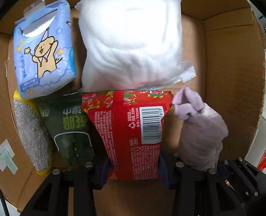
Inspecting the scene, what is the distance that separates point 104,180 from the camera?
6.8 cm

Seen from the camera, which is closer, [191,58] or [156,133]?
[156,133]

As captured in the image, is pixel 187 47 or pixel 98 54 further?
pixel 187 47

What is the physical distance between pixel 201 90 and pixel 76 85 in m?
0.181

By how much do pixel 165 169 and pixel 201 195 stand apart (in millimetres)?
36

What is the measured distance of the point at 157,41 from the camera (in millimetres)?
88

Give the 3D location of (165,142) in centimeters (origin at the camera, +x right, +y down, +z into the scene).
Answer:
(4.9, 5.2, 15.8)

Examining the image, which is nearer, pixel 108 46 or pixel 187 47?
pixel 108 46

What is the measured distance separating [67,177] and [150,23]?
13.9cm

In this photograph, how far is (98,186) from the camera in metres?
0.059

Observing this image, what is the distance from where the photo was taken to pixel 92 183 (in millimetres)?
59

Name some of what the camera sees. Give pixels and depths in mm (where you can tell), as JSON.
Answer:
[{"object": "dark green packet", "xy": [69, 127]}, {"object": "cartoon dog", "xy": [44, 49]}, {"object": "silver-and-yellow sponge", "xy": [31, 133]}, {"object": "red snack packet", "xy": [130, 131], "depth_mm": 82}, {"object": "white stuffed bag", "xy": [132, 41], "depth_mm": 85}, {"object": "brown cardboard box", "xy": [230, 80]}]

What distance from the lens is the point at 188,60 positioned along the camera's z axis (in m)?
0.142

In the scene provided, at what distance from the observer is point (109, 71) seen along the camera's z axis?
98 mm

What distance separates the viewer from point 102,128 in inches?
3.23

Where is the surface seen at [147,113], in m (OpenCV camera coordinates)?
(0.011, 0.004, 0.083)

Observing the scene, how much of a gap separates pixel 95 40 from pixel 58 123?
8.3 centimetres

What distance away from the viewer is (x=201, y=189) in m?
0.052
